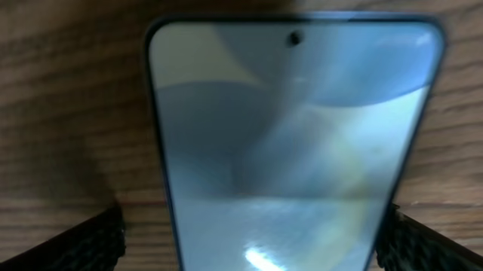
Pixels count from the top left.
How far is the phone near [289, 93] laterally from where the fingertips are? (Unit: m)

right by 0.015

